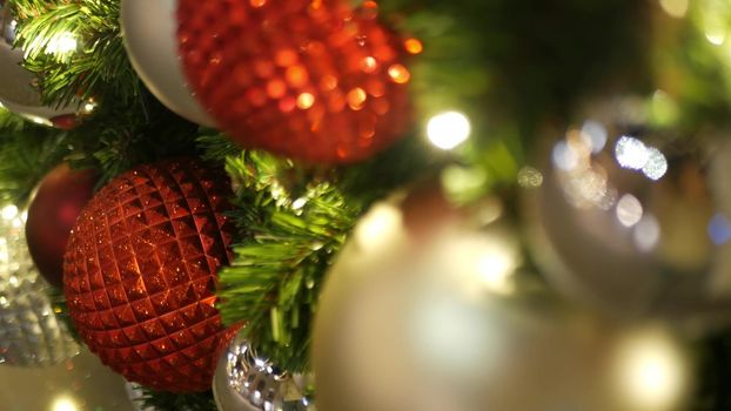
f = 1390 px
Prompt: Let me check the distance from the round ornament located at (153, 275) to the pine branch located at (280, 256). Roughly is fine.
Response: 85 mm.

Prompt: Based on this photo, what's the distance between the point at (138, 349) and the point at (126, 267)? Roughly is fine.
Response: 33 mm.

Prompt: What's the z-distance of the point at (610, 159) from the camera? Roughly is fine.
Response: 325 mm.

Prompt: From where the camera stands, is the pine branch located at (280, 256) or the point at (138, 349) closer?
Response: The pine branch located at (280, 256).

